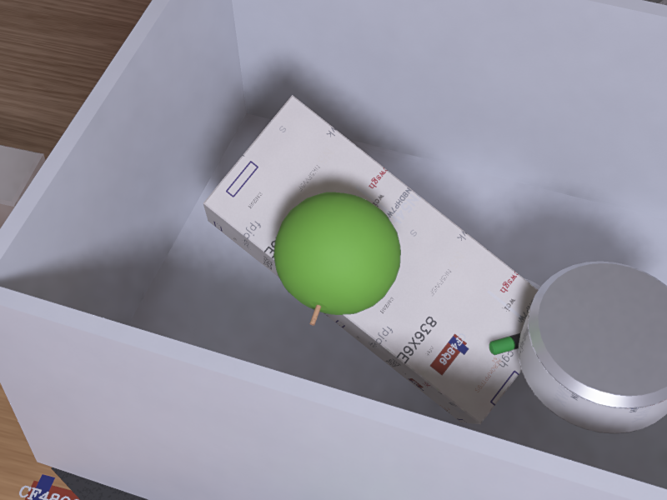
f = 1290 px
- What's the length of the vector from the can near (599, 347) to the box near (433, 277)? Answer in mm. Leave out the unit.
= 98
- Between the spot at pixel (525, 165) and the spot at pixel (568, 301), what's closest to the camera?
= spot at pixel (568, 301)
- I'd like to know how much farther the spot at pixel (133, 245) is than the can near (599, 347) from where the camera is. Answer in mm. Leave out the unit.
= 146
